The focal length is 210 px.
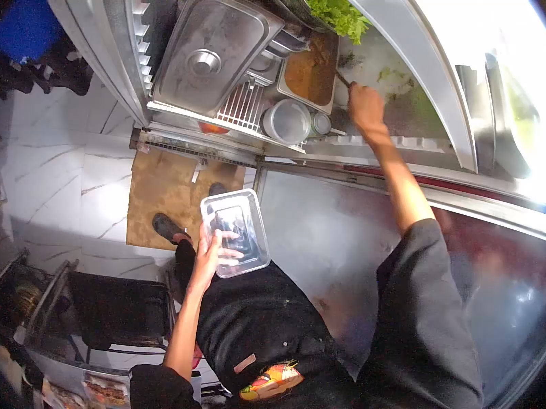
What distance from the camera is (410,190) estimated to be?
0.933ft

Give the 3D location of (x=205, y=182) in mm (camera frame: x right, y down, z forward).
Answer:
(-383, -120, 1138)

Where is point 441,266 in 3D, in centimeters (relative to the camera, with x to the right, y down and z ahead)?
(23.1, 8.7, 20.9)

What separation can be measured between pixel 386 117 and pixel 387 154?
0.16 metres

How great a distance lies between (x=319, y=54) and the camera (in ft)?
1.59

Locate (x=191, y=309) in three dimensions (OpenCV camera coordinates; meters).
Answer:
(-0.154, 0.201, 0.342)

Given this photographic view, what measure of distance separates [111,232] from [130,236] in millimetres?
126

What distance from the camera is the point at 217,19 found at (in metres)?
0.23

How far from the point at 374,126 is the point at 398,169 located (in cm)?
9.4

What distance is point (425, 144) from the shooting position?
318mm

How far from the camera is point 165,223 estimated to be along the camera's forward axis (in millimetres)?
1040

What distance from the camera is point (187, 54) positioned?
0.29 m

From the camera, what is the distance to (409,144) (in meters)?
0.35

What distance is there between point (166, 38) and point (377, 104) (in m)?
0.41

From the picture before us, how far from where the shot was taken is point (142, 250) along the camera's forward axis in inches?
40.42

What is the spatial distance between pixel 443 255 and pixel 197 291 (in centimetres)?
41.6

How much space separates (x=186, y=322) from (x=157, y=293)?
0.86m

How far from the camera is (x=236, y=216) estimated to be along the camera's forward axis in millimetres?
459
